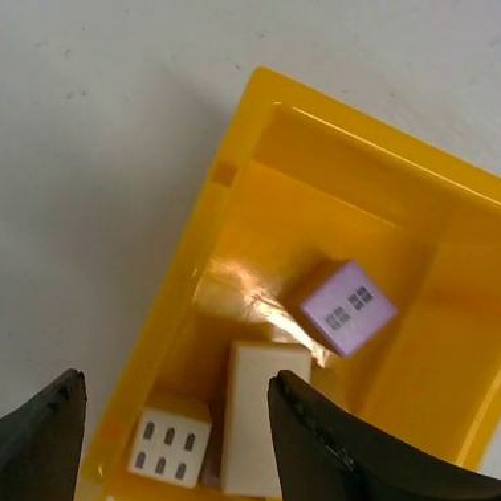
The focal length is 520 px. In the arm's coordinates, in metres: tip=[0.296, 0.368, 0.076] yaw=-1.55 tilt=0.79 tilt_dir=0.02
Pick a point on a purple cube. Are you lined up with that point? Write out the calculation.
Purple cube: at (349, 308)
Going straight down, the gripper lands at: (178, 340)
Offset right in the image ~ 0.068 m
Offset up in the image ~ 0.016 m
Image right, in the arm's axes = (cos(yaw), sin(yaw)) = (cos(-1.55), sin(-1.55)) = (0.021, -1.000)
Image up, in the arm's axes = (-sin(yaw), cos(yaw)) = (1.000, 0.021)
Move = offset right * image right + offset up * image up = 0.068 * (0.021, -1.000) + 0.016 * (1.000, 0.021) = (0.017, -0.068) m
Goal = tip + move = (0.296, 0.368) + (0.017, -0.068) = (0.313, 0.300) m
Distance to move = sqrt(0.017**2 + (-0.068)**2) = 0.070 m
Lined up (within 0.02 m)? 0.070 >= 0.02, so no
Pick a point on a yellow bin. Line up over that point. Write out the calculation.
Yellow bin: at (313, 182)
Going straight down, the gripper lands at: (178, 340)
Offset right in the image ~ 0.059 m
Offset up in the image ~ 0.068 m
Image right, in the arm's axes = (cos(yaw), sin(yaw)) = (cos(-1.55), sin(-1.55)) = (0.021, -1.000)
Image up, in the arm's axes = (-sin(yaw), cos(yaw)) = (1.000, 0.021)
Move = offset right * image right + offset up * image up = 0.059 * (0.021, -1.000) + 0.068 * (1.000, 0.021) = (0.069, -0.058) m
Goal = tip + move = (0.296, 0.368) + (0.069, -0.058) = (0.365, 0.310) m
Distance to move = sqrt(0.069**2 + (-0.058)**2) = 0.090 m
Lined up already (within 0.02 m)? 0.090 >= 0.02, so no
